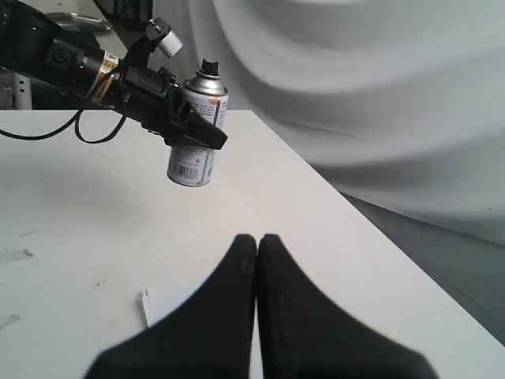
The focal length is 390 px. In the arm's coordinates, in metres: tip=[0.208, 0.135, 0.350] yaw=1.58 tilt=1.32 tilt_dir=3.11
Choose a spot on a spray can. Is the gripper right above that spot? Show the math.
Spray can: at (192, 163)
Going straight down, the gripper lands: below the image
Error right in the image ≈ -0.040 m
Error up in the image ≈ 0.349 m
Image right, in the arm's axes = (cos(yaw), sin(yaw)) = (cos(1.58), sin(1.58)) = (-0.009, 1.000)
Image up, in the arm's axes = (-sin(yaw), cos(yaw)) = (-1.000, -0.009)
Move = error right × image right + error up × image up = -0.040 × (-0.009, 1.000) + 0.349 × (-1.000, -0.009) = (-0.349, -0.043) m
Target = tip + move = (0.208, 0.135) + (-0.349, -0.043) = (-0.141, 0.092) m
Length of the move = √((-0.349)² + (-0.043)²) = 0.352 m
Lined up (within 0.02 m)? 0.352 ≥ 0.02, so no
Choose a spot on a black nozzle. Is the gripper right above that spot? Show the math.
Black nozzle: at (209, 67)
Going straight down, the gripper lands: below the image
Error right in the image ≈ -0.038 m
Error up in the image ≈ 0.403 m
Image right, in the arm's axes = (cos(yaw), sin(yaw)) = (cos(1.58), sin(1.58)) = (-0.009, 1.000)
Image up, in the arm's axes = (-sin(yaw), cos(yaw)) = (-1.000, -0.009)
Move = error right × image right + error up × image up = -0.038 × (-0.009, 1.000) + 0.403 × (-1.000, -0.009) = (-0.403, -0.042) m
Target = tip + move = (0.208, 0.135) + (-0.403, -0.042) = (-0.195, 0.093) m
Length of the move = √((-0.403)² + (-0.042)²) = 0.405 m
Lined up (within 0.02 m)? 0.405 ≥ 0.02, so no
